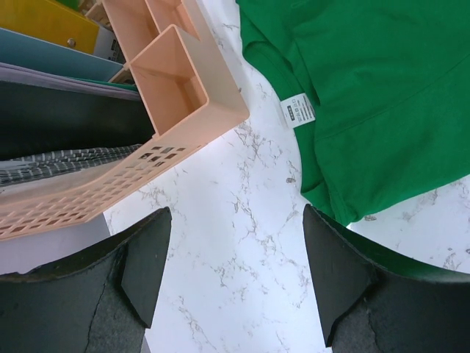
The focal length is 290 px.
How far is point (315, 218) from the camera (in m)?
0.126
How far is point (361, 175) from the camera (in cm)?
26.4
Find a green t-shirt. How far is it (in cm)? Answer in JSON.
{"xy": [380, 68], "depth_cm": 25.0}
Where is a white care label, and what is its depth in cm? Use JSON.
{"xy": [297, 109], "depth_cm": 29.8}
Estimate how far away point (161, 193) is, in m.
0.385
